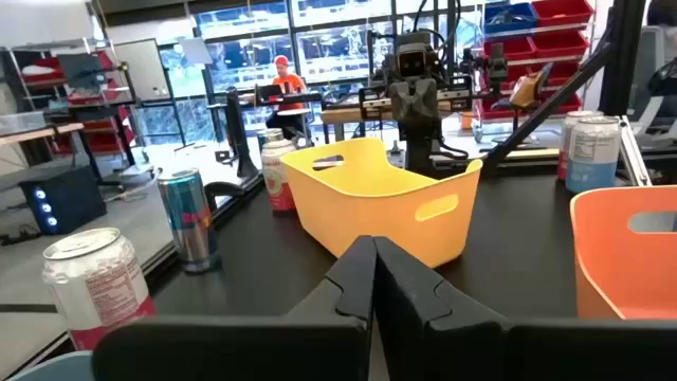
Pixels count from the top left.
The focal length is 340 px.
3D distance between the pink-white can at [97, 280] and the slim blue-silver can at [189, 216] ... 0.175 m
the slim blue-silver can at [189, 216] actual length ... 0.135 m
